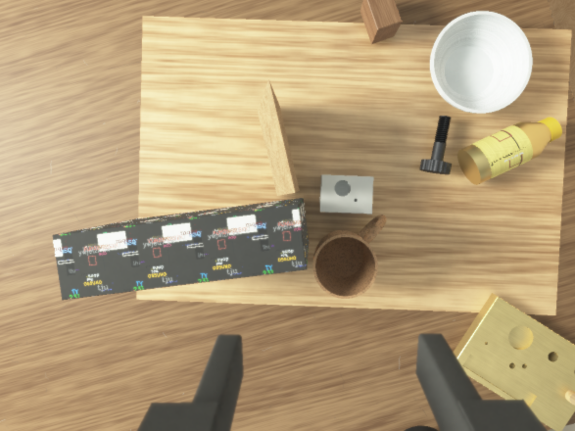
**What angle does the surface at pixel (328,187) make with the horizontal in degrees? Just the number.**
0

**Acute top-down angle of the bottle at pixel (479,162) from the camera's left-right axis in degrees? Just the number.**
25

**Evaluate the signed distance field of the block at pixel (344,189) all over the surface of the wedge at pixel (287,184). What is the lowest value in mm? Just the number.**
28

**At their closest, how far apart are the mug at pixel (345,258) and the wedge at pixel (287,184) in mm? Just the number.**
66

